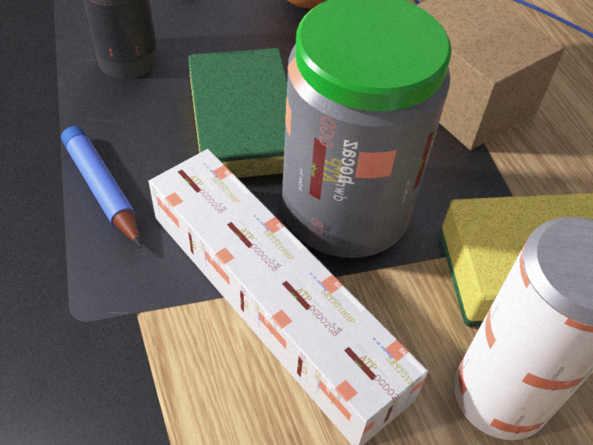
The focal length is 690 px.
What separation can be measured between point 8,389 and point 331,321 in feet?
2.82

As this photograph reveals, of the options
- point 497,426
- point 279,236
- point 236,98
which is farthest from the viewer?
point 236,98

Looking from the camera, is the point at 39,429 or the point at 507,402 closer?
the point at 507,402

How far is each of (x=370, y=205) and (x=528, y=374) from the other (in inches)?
5.02

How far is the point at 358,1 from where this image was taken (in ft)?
1.19

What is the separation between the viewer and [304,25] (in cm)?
34.9

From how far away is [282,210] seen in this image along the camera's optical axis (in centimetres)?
44.7

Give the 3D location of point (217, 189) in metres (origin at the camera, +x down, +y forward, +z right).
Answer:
(-0.020, 0.412, -0.047)

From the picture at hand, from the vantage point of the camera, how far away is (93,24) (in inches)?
19.39

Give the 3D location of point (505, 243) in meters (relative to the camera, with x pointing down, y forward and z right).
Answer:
(0.012, 0.404, 0.123)

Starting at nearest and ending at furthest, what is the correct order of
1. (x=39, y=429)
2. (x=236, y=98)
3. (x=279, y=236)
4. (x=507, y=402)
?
(x=507, y=402), (x=279, y=236), (x=236, y=98), (x=39, y=429)

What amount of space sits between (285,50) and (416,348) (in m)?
0.27

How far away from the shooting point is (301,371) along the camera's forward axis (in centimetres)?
36.7

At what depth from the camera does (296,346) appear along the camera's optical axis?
354 millimetres

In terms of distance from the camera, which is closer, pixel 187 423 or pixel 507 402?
pixel 507 402

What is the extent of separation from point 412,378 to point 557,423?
95mm

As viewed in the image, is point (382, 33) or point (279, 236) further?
point (279, 236)

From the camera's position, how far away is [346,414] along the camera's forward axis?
1.130 feet

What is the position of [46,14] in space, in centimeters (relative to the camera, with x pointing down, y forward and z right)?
(-48.8, 161.1, -58.7)

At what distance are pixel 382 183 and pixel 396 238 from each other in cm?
6.9

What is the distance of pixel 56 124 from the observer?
4.593ft

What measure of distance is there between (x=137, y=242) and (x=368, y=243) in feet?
0.47

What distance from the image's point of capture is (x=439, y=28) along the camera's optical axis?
353mm
